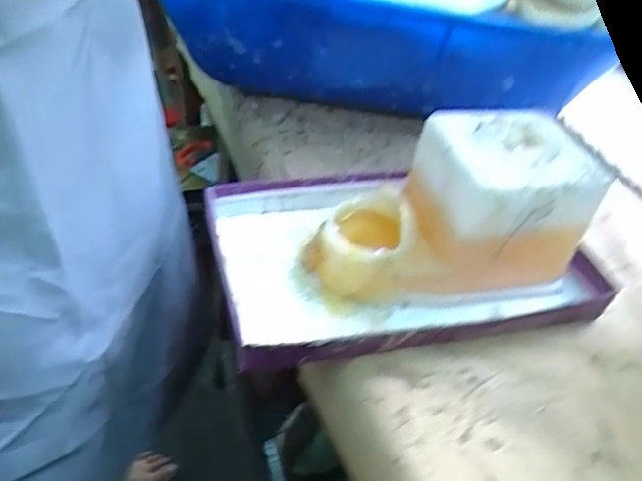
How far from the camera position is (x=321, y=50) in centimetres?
60.2

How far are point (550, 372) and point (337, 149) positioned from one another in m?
0.317

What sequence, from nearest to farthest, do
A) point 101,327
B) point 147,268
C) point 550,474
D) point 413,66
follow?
point 550,474 → point 101,327 → point 147,268 → point 413,66

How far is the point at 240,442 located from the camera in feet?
3.437

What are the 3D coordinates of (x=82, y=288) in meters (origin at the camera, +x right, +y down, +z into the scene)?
(-0.165, 0.033, 0.404)

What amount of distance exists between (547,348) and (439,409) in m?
0.111

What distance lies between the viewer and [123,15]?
39.1 cm

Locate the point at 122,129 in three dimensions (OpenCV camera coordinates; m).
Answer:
(-0.144, -0.080, 0.419)

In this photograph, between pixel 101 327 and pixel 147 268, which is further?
pixel 147 268

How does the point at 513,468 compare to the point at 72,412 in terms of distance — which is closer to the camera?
the point at 513,468

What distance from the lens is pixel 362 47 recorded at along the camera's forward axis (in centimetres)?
58.9

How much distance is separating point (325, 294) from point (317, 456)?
0.575 m

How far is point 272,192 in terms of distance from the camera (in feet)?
1.704

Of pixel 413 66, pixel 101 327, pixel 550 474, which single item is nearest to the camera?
pixel 550 474

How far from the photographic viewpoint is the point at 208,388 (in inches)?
43.92

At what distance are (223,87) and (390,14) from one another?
0.883 feet

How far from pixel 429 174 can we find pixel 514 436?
0.200m

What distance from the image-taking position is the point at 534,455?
0.382 meters

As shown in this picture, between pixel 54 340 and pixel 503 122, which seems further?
pixel 503 122

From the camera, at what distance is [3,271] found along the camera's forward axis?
13.16 inches

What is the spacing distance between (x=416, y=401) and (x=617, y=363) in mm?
170

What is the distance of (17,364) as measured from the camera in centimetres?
37.0

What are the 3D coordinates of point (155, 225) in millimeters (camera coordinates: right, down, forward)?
(-138, -13, 486)
